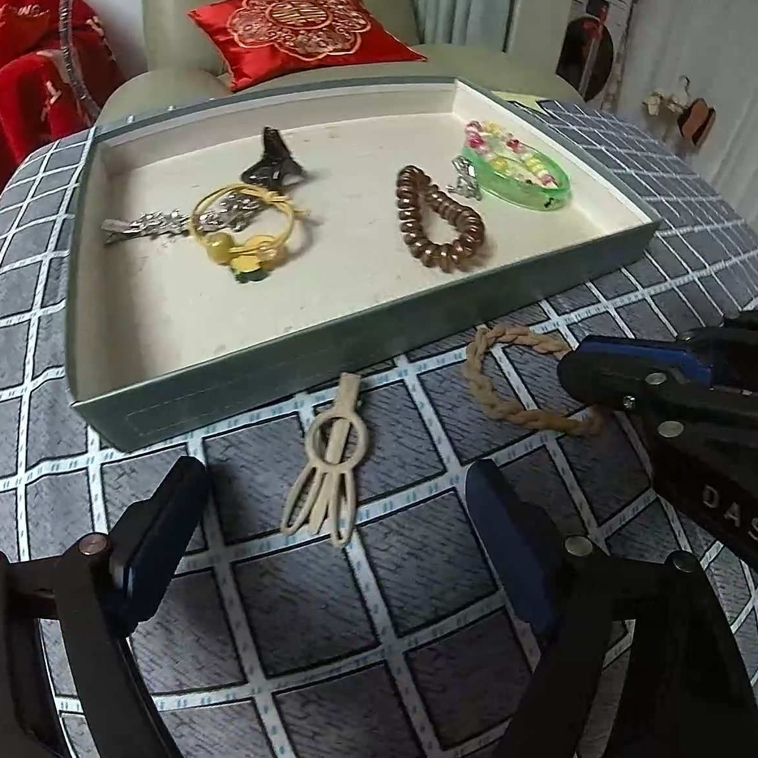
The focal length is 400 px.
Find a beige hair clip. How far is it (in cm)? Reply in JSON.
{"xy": [332, 465], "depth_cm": 11.9}
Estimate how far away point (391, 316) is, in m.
0.122
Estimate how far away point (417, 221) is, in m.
0.171
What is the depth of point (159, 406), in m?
0.109
